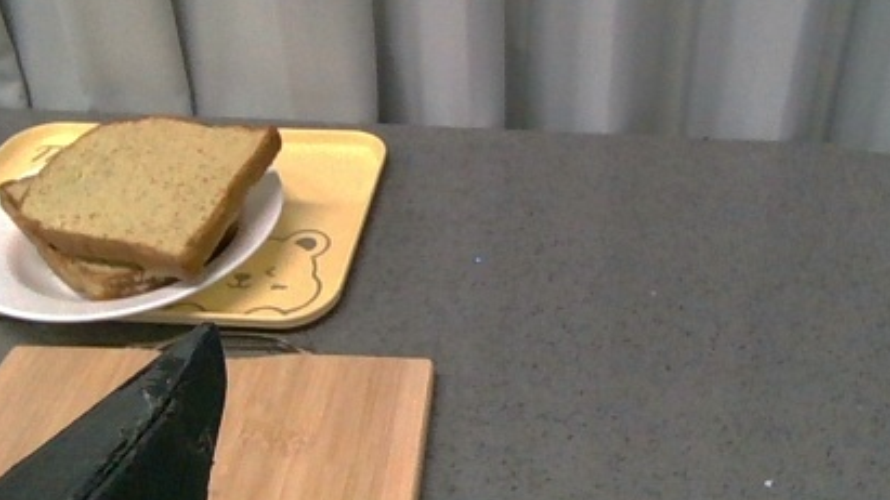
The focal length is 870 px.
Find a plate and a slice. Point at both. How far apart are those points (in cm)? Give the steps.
Plate: at (1, 267), depth ≈ 52.1 cm
Slice: at (146, 191), depth ≈ 51.6 cm
Difference in the image plane ≈ 10.3 cm
Depth difference = 52.1 - 51.6 = 0.5 cm
Straight-line distance = √(difference in the image plane² + depth difference²) = √(10.3² + 0.5²) = 10.3 cm
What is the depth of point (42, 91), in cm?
75.3
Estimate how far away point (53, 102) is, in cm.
75.4
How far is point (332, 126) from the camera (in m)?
0.724
